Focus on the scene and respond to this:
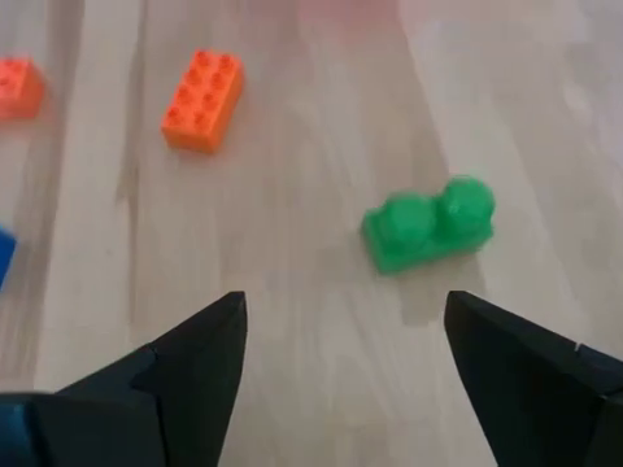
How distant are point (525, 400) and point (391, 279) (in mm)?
152

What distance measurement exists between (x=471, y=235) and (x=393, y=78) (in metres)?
0.133

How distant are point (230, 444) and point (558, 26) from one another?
0.354 metres

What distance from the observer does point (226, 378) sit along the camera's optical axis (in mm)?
86

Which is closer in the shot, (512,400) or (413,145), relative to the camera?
(512,400)

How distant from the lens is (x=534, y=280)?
0.227 metres

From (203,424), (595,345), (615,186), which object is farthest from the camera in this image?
(615,186)

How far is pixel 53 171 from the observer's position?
0.826 feet

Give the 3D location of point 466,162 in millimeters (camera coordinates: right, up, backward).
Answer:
(95, 43, -259)

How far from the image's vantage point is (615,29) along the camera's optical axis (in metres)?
0.311

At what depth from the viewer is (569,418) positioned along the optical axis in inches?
2.48

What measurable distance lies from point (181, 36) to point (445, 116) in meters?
0.195

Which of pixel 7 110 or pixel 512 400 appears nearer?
pixel 512 400

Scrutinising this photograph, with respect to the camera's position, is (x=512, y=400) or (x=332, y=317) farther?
(x=332, y=317)

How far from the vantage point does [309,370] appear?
0.205m

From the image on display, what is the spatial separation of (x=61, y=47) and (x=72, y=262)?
171 mm

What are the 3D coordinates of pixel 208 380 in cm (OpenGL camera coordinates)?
(-1.9, -2.7, -7.6)

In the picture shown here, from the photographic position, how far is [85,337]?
0.688 feet

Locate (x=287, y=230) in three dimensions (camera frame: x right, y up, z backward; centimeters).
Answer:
(-1.4, 0.2, -23.7)

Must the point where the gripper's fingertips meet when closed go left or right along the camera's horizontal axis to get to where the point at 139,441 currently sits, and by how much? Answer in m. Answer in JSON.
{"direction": "left", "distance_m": 0.031}

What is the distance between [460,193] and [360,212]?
0.191 ft

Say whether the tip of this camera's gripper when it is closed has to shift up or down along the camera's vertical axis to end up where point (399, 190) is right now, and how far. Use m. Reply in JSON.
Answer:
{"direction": "up", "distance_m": 0.045}

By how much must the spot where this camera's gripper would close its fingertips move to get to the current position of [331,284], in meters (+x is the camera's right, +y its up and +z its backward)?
(0.001, -0.008, -0.115)

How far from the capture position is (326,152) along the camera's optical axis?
0.260 meters

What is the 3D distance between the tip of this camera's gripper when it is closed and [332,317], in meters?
0.110

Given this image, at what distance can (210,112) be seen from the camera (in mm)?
246

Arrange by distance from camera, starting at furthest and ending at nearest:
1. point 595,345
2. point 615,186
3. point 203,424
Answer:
point 615,186 → point 595,345 → point 203,424
